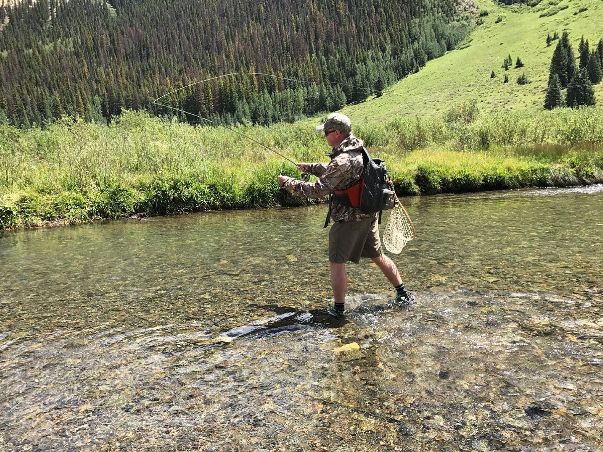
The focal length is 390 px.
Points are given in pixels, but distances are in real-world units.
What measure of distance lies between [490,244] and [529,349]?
207 inches

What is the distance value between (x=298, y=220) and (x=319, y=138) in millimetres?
14813

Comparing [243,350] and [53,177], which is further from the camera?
[53,177]

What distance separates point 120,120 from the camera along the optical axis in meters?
32.8

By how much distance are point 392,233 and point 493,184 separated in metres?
17.6

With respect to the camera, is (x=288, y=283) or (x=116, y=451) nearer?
(x=116, y=451)

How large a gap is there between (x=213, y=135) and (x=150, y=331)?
24.2 meters

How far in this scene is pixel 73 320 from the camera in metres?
5.27

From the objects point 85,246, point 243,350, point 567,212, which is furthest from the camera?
point 567,212

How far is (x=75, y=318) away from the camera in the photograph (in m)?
5.36

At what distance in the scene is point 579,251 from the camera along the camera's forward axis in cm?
769

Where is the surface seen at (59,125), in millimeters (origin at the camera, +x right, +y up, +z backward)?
(-17115, 7125, -27641)

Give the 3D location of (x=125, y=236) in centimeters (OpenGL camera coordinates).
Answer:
(-530, -31, -1172)

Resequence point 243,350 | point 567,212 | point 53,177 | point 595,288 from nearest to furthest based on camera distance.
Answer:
point 243,350 → point 595,288 → point 567,212 → point 53,177

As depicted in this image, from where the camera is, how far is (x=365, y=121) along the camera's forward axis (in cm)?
5544

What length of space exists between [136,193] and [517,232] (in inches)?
555

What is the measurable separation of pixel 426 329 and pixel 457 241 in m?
5.24

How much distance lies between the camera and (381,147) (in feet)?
107

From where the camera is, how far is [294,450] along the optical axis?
2.67 m

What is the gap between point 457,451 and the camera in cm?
258

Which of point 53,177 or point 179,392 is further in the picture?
point 53,177

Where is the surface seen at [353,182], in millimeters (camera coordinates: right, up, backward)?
(617, 517, -4613)

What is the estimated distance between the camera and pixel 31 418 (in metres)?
3.12
